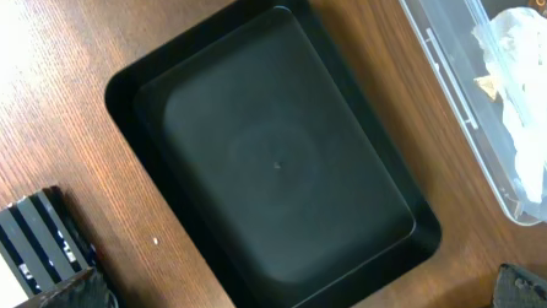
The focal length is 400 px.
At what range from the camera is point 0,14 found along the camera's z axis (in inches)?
14.43

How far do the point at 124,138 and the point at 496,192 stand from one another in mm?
343

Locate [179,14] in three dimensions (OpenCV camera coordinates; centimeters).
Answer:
(-8.4, -12.6, 36.3)

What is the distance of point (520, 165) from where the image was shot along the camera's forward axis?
13.71 inches

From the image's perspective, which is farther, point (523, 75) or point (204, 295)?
point (204, 295)

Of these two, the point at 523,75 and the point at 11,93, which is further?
the point at 11,93

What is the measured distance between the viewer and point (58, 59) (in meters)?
0.37

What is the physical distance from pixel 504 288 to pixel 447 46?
317 mm

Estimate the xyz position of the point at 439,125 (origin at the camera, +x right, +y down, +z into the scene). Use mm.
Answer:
(159, -27, 368)

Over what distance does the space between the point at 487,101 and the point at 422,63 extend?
0.224ft

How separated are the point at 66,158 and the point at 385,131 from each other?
0.29 meters

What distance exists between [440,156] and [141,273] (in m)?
0.30

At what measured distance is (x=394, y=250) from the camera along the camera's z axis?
14.70 inches

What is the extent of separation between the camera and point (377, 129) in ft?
1.16

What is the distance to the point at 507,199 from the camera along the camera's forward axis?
36.8 centimetres

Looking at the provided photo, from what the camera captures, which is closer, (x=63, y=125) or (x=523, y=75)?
(x=523, y=75)

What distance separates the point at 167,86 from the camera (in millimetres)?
366

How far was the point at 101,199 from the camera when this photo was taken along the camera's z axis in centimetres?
37.7

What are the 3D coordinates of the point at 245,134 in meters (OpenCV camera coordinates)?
(-0.024, -0.018, 0.369)

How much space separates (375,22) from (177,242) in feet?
0.90

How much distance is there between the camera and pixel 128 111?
362 mm
